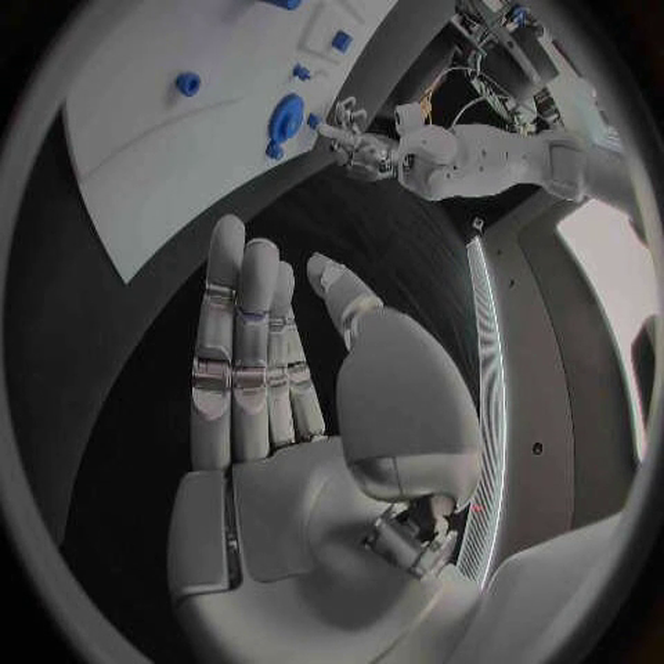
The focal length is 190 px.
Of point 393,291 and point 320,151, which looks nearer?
point 320,151

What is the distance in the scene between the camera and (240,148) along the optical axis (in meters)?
0.163

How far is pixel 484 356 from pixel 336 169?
1575mm

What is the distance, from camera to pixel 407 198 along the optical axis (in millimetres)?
1343

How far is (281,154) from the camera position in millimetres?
215

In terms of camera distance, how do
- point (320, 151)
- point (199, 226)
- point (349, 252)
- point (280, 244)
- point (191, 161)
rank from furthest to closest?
point (349, 252), point (280, 244), point (320, 151), point (199, 226), point (191, 161)

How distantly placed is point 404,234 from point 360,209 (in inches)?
14.32

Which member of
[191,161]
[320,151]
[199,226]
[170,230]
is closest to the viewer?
[191,161]

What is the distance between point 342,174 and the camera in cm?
98.5

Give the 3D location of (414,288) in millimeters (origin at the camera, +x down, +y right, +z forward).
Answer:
(-198, 501, 975)

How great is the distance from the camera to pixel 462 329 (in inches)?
45.78

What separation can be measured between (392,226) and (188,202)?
3.790ft

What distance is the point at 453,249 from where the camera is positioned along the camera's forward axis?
1.540 metres

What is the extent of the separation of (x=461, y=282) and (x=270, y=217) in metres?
1.621

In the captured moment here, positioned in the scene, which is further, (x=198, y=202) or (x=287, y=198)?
(x=287, y=198)

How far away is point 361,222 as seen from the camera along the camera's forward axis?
0.925 m

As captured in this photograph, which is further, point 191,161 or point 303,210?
point 303,210

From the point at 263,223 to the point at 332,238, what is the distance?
30.6 centimetres

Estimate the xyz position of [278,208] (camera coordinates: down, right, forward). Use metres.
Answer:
(-0.418, -0.200, 0.703)

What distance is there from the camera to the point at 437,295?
3.592 feet

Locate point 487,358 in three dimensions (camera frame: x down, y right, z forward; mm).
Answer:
(176, 1303, 1156)

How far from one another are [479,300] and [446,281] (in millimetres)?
634

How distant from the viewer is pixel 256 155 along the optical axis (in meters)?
0.199
